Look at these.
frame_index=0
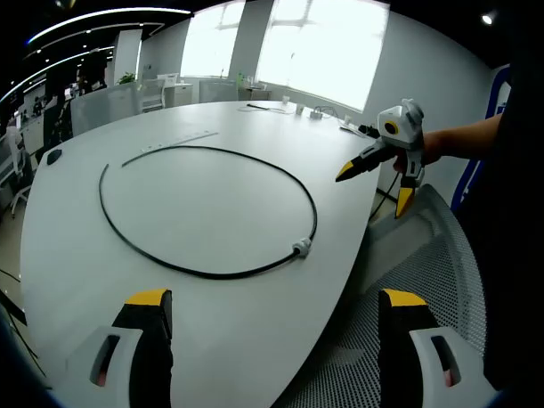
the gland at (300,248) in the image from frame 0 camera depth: 0.275 metres
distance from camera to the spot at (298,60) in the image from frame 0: 2.183 metres
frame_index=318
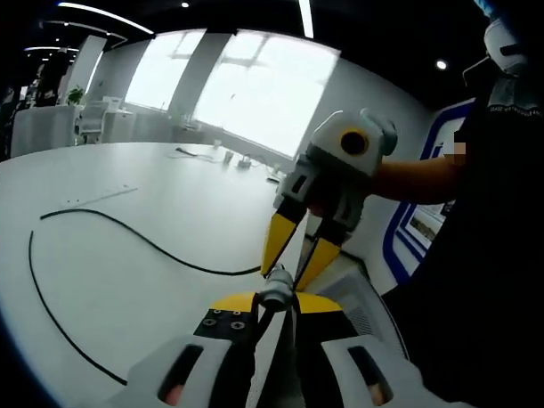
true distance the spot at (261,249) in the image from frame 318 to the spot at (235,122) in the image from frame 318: 2.530 metres
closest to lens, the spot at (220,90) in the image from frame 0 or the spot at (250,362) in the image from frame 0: The spot at (250,362) in the image from frame 0
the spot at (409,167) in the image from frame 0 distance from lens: 0.254 metres
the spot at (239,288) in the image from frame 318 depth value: 0.362 metres
